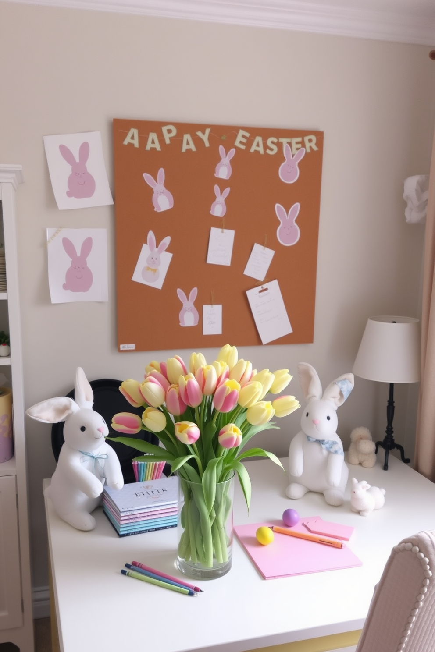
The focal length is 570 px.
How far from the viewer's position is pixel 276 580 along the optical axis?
1.40 meters

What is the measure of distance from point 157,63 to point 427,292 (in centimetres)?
123

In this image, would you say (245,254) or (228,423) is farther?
(245,254)

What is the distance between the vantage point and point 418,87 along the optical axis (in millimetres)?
2242

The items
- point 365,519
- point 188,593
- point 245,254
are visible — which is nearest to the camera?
point 188,593

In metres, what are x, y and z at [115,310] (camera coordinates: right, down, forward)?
(-0.36, -0.05, 2.05)

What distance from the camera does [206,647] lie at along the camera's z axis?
1.18 m

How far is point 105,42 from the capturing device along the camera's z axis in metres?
1.89

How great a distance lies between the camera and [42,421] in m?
1.62

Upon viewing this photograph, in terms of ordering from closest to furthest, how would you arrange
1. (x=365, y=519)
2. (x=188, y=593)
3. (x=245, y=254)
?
(x=188, y=593) → (x=365, y=519) → (x=245, y=254)

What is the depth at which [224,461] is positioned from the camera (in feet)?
4.44

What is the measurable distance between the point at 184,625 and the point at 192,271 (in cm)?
119

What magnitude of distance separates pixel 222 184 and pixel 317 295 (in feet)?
1.89

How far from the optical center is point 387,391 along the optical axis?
2.42 meters

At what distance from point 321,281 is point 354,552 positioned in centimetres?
107

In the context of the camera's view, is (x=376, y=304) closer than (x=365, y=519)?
No

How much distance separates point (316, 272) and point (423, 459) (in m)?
0.80

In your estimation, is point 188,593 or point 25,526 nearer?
point 188,593

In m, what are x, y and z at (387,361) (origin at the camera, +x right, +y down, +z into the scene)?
(0.61, 0.13, 2.05)

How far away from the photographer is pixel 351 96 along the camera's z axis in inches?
85.4

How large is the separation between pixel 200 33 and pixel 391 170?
895 mm

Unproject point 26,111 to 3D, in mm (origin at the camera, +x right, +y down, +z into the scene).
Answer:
(-619, -696, 1861)

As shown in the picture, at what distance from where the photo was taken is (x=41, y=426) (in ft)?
6.71
